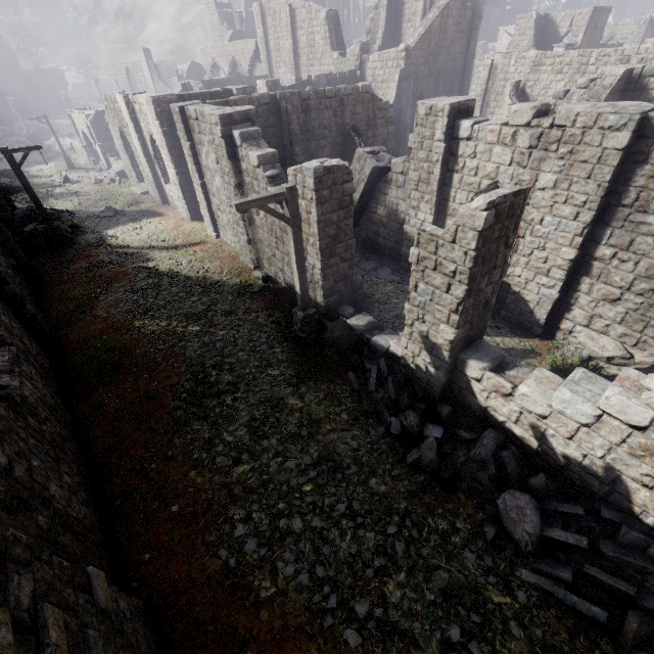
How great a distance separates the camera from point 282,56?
116 ft

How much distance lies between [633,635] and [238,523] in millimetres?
6319

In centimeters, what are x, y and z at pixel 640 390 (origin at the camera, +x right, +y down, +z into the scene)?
(463, 94, 484)

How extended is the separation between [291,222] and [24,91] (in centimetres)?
7773

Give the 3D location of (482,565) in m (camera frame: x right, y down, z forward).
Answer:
(2.68, 4.11, 5.63)

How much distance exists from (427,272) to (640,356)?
696 cm

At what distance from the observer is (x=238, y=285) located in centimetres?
1363

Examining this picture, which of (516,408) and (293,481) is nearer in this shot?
(516,408)

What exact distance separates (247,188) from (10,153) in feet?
39.5

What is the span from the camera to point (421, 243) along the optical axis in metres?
6.22

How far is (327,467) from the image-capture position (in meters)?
7.16

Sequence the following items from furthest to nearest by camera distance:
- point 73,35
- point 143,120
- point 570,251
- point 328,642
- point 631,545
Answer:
point 73,35 > point 143,120 > point 570,251 > point 631,545 > point 328,642

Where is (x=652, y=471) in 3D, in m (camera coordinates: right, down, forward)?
(4.88, 2.17, 4.91)

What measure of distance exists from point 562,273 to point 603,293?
1114mm

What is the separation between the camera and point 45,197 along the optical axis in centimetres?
2578

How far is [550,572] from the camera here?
17.8ft

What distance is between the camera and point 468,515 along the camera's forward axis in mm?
6277

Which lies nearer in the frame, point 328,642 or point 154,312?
point 328,642

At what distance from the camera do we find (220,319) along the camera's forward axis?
11750mm

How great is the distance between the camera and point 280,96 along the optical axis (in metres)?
16.2

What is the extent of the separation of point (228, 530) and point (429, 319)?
18.9 feet

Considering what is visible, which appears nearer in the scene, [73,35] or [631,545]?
[631,545]

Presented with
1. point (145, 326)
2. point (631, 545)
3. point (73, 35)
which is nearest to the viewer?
point (631, 545)
